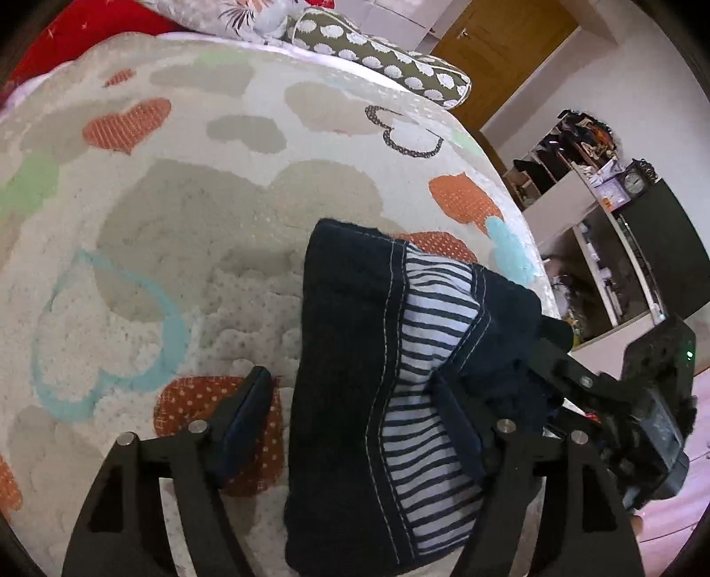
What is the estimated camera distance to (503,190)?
0.359 meters

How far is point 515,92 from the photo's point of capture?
1.867 meters

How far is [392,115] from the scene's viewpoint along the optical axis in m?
0.296

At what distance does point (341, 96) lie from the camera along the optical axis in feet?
0.915

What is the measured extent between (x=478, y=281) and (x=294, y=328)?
92 mm

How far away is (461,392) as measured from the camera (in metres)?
0.090

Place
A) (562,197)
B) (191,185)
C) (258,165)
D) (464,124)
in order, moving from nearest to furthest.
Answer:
(191,185) < (258,165) < (562,197) < (464,124)

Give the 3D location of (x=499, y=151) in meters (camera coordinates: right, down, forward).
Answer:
(1.498, -1.495, 2.187)

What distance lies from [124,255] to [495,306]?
0.189 m

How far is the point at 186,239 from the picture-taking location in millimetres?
127

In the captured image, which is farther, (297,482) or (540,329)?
(540,329)

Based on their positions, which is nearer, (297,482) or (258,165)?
(297,482)

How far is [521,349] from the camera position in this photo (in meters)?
0.111

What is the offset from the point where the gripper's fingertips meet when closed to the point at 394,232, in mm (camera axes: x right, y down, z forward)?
(32, -84, 68)

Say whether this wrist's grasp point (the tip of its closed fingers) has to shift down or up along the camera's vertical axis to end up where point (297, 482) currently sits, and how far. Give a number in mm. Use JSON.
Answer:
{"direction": "down", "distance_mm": 42}

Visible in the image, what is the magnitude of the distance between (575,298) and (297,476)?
164.7 centimetres

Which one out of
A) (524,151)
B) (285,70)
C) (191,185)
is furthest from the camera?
(524,151)

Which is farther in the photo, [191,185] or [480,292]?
[191,185]

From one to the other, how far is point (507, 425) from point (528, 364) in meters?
0.058

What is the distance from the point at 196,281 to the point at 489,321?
140 millimetres

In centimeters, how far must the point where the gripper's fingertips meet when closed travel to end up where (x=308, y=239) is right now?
8.2

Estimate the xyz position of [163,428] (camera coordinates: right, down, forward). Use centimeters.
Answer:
(-8.0, 5.5, 8.5)

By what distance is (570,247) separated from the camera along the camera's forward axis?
119.9 cm

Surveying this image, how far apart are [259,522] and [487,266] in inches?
10.21

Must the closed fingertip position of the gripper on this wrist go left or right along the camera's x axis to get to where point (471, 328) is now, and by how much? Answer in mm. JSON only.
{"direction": "right", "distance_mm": 51}

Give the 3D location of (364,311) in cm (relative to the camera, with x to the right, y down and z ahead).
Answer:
(0.5, 0.5, 11.2)

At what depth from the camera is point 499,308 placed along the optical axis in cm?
11.4
